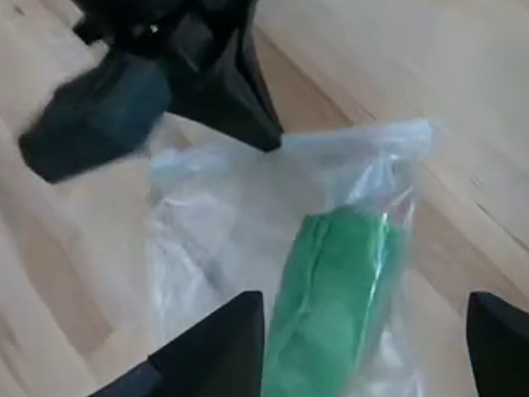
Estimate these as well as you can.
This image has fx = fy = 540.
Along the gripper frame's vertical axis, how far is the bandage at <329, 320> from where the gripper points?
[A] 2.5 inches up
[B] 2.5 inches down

[B]

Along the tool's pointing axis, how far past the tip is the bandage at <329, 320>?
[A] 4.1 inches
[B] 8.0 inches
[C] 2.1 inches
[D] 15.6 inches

[A]

